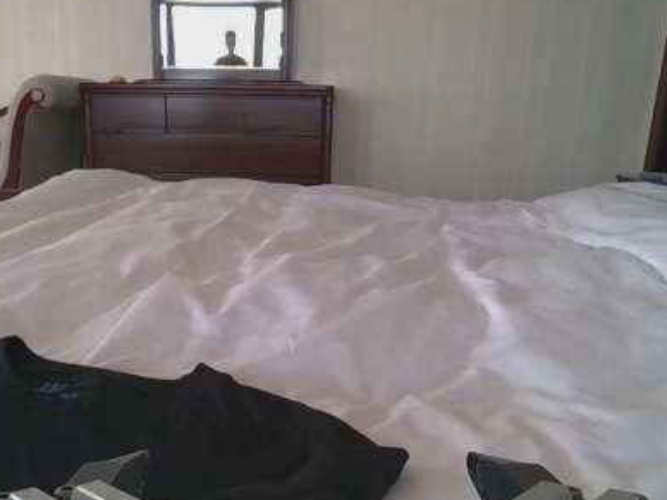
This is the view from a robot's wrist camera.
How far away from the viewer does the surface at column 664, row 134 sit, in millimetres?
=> 3340 mm
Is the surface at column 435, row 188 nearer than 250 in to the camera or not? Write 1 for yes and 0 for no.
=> 1
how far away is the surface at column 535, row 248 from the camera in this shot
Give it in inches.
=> 40.3 in
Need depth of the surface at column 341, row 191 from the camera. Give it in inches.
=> 59.2 in
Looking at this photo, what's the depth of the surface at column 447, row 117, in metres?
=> 3.460 m
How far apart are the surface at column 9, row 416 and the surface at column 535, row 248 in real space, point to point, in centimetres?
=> 80.0 cm
